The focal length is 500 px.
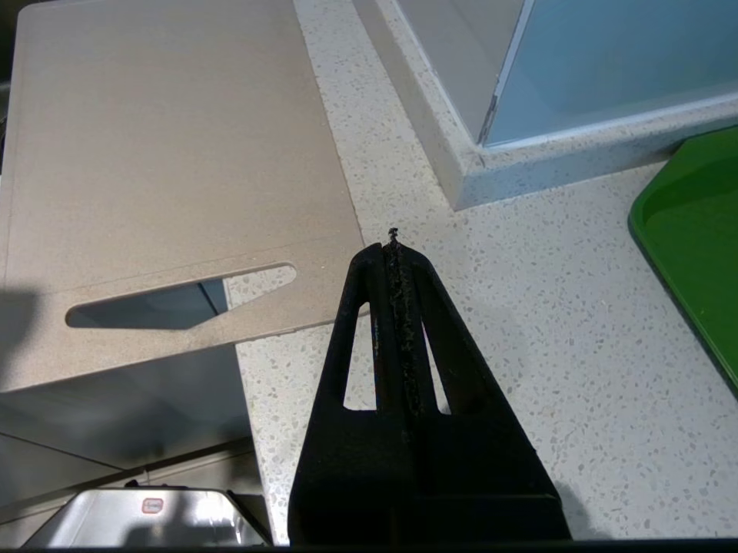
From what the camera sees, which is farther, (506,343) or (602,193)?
(602,193)

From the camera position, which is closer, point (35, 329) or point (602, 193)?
point (35, 329)

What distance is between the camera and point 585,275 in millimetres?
326

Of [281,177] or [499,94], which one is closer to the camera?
[499,94]

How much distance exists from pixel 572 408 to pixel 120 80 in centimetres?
40.4

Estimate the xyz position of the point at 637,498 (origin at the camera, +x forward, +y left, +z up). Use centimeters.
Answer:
(25.8, -13.7, -11.3)

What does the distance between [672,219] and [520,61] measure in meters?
0.167

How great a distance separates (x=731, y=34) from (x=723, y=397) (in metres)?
0.215

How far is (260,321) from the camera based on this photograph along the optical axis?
12.02 inches

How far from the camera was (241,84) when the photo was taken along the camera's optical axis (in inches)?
15.56

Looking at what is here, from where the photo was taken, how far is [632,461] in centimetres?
26.8

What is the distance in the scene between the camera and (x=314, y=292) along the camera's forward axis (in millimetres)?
315

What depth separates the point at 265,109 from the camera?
38.5cm

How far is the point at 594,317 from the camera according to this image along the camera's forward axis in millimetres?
311

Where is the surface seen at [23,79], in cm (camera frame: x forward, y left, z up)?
(38.8, 28.3, 16.2)

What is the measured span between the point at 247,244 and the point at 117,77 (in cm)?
19.5

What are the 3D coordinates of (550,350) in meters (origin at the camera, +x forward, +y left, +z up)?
(0.299, -0.107, -0.044)

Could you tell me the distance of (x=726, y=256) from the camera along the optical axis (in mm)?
336

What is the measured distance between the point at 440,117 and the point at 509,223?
0.087 metres

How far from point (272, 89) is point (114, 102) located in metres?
0.124

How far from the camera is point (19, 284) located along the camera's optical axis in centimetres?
30.4
